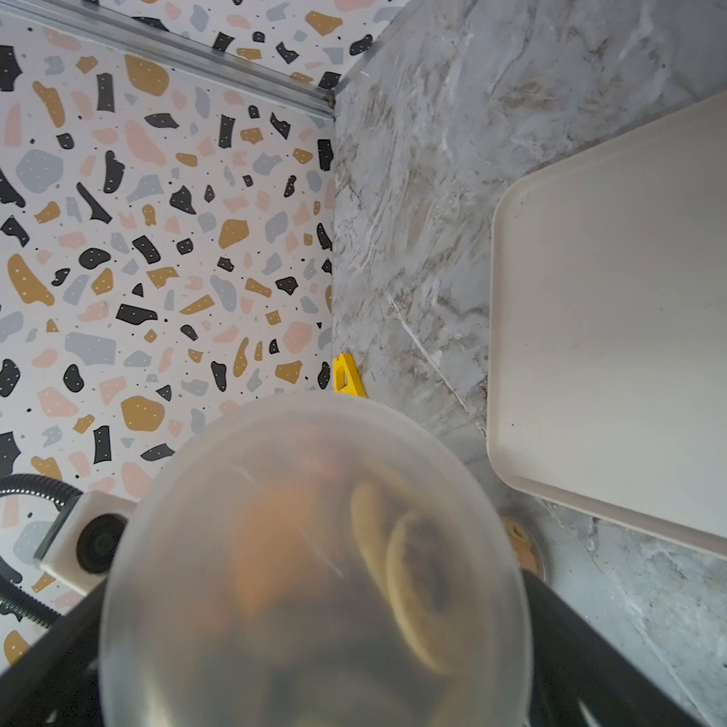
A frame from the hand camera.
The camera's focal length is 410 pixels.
The beige tray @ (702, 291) is positioned to the gripper's right.
Depth-wise, along the approach, the beige tray lies in front of the fingers by 7.8 inches.
